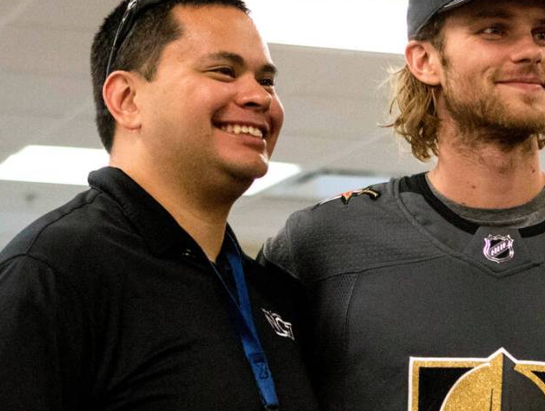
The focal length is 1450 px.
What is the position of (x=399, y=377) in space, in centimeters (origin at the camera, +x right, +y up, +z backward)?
(18, -24, -205)

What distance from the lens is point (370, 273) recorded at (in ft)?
7.08

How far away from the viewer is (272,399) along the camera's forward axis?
74.2 inches

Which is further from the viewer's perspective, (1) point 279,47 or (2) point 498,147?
(1) point 279,47

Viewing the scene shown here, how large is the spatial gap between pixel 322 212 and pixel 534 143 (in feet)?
1.15

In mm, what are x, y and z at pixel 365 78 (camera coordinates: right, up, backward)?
(405, 551, -6303)

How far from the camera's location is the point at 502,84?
7.05ft

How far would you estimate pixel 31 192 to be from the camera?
8.77m

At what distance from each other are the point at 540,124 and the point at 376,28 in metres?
3.56

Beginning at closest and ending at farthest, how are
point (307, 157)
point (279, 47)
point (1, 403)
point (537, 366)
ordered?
1. point (1, 403)
2. point (537, 366)
3. point (279, 47)
4. point (307, 157)

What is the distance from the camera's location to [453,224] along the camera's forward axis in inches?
85.0

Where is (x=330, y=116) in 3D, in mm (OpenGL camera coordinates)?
(279, 423, -6954)

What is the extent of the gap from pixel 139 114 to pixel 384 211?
0.43 meters

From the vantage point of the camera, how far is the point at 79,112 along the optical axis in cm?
695

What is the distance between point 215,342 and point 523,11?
71 centimetres

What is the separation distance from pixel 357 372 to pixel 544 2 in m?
0.63

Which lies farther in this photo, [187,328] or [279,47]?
[279,47]

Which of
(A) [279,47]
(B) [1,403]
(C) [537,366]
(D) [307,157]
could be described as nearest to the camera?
(B) [1,403]

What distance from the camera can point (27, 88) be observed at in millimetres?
6541

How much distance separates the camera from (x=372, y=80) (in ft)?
20.7

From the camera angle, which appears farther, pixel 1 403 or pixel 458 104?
pixel 458 104

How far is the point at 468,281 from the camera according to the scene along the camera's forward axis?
2092mm

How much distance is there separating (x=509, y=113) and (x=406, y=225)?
0.75ft
